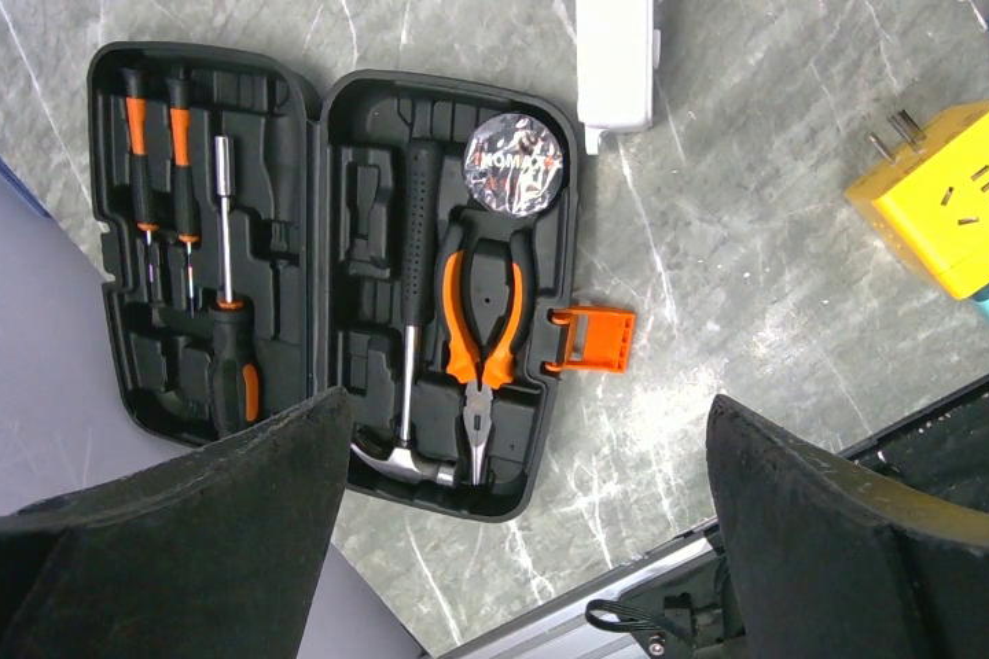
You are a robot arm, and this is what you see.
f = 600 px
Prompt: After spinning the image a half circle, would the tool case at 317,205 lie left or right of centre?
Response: right

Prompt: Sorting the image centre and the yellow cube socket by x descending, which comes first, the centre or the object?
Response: the object

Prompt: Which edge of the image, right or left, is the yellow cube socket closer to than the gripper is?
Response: right

